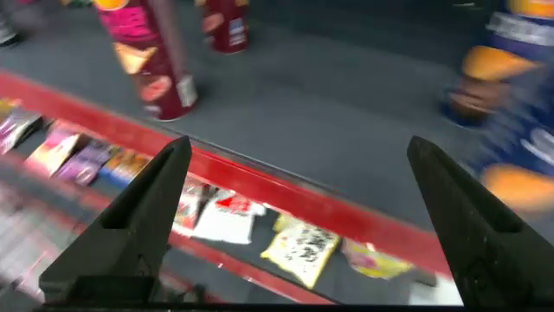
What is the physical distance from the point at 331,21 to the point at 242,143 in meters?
0.281

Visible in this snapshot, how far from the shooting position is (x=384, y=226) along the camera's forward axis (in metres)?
0.266

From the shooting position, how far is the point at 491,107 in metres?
0.307

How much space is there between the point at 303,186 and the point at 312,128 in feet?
0.272

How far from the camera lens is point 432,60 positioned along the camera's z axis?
43.3 centimetres

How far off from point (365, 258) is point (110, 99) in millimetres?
548

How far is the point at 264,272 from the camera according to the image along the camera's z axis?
25.73 inches

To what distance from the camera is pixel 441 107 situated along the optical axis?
0.364 m

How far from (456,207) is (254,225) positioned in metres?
0.641

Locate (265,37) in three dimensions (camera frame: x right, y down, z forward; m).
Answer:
(-0.021, -0.198, 0.463)

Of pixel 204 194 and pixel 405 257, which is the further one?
pixel 204 194

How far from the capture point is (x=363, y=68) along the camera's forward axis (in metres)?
0.417

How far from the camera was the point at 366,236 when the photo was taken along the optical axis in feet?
0.911

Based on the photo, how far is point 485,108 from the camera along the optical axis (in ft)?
1.017

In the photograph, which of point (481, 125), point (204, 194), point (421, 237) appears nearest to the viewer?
point (421, 237)

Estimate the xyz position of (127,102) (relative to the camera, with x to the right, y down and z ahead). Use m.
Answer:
(-0.194, -0.072, 0.365)

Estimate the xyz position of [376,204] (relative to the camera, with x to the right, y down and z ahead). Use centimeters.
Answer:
(9.6, 4.4, 27.7)

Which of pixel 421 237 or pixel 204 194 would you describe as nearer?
pixel 421 237

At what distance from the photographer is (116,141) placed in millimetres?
360

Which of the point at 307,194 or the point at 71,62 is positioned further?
the point at 71,62

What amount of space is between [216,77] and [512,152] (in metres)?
0.338

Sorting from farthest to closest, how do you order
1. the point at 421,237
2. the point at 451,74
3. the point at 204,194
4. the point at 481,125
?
the point at 204,194, the point at 451,74, the point at 481,125, the point at 421,237

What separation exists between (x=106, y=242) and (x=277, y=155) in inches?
9.55
